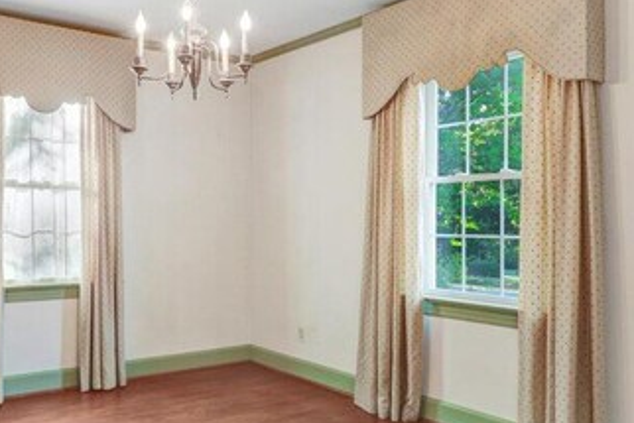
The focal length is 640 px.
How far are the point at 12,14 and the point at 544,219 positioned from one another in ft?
12.3

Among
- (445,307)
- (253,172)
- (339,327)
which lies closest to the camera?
(445,307)

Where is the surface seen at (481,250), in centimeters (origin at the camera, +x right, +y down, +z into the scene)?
(99, 25, 410)

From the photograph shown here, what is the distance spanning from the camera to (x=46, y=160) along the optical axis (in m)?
4.70

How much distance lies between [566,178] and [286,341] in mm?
2819

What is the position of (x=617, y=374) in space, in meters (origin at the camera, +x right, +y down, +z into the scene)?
(1.47, 0.82, 3.37)

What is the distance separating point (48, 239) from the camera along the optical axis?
15.4ft

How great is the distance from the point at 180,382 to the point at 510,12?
3.51 meters

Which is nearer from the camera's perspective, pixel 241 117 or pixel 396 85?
pixel 396 85

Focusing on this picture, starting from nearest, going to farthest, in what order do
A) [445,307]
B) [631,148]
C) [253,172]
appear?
[631,148] → [445,307] → [253,172]

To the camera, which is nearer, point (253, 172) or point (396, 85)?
point (396, 85)

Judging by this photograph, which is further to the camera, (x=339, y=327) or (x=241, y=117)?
(x=241, y=117)

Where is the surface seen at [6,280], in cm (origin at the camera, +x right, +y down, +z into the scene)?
(-231, 51, 448)

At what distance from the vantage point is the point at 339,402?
4631mm

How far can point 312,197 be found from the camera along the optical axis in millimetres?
5219

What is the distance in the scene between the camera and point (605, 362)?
3.34 meters

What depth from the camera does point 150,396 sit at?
461cm

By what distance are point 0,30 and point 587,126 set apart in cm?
371

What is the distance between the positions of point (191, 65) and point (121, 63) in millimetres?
2461

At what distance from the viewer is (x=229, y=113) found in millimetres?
5767

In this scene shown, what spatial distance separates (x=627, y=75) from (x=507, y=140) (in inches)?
28.9

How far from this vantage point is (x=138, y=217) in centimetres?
520

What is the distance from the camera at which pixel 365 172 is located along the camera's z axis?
187 inches
